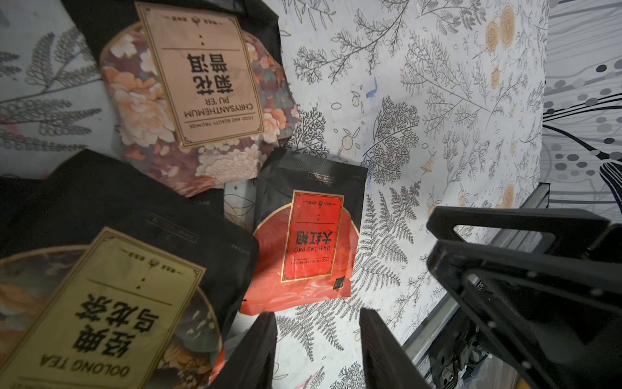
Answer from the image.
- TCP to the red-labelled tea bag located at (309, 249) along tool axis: 4.2 cm.
